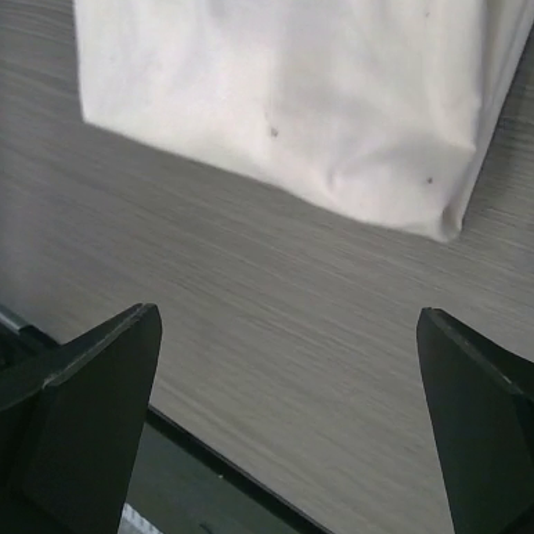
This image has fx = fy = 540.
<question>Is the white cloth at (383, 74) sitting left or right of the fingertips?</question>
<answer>Right</answer>
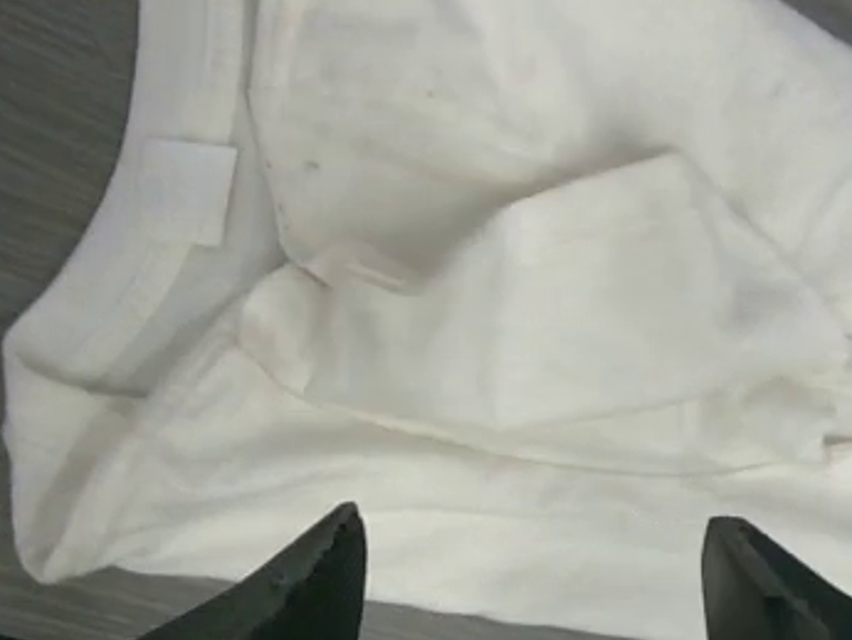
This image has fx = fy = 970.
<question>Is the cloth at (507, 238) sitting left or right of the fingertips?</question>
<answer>Left</answer>
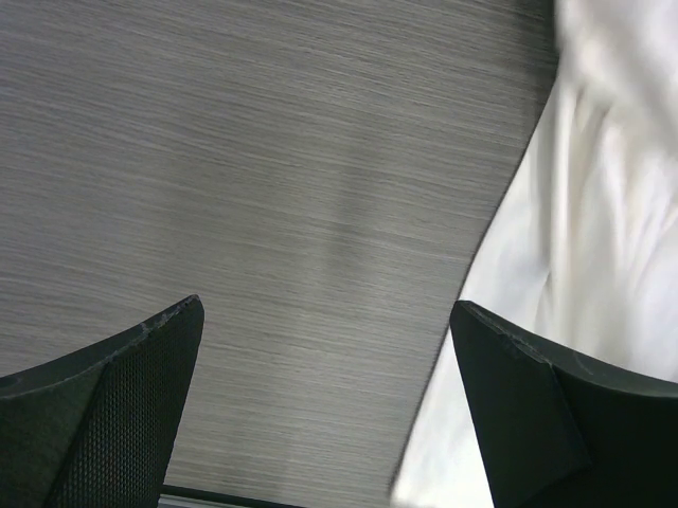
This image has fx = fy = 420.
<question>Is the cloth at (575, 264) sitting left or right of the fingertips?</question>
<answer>Right</answer>
